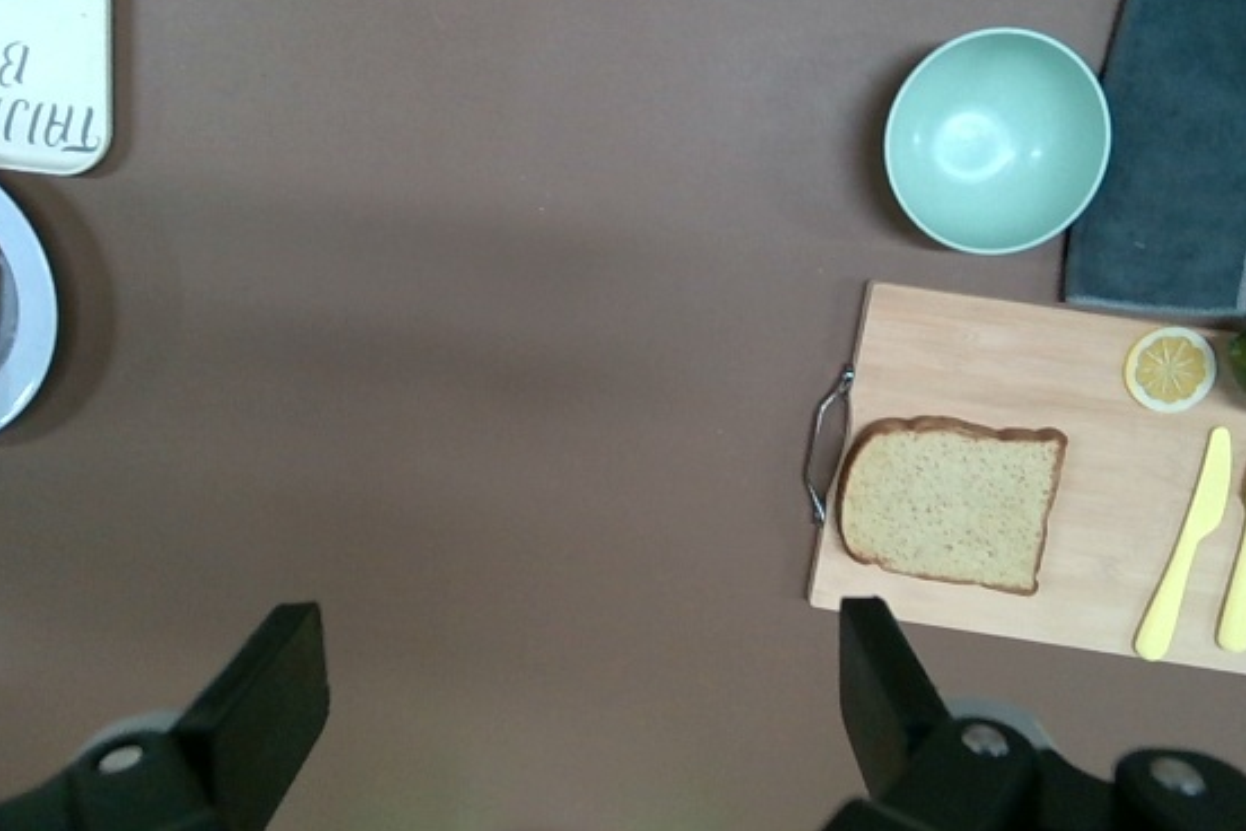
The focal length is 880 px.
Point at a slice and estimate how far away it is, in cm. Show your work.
Position in the image: (944, 500)
Edges: (843, 480), (1047, 514)
Size in pixels = √((1047 − 843)² + (514 − 480)²) = 207 px
Real size ≈ 13.6 cm
Distance from the camera = focal length × real size ÷ size in pixels = 880 × 13.6 ÷ 207 = 57.8 cm
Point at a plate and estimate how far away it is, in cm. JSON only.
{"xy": [28, 315], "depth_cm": 58.5}
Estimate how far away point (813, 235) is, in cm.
58.2
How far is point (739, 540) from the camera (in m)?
0.62
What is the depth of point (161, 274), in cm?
60.7
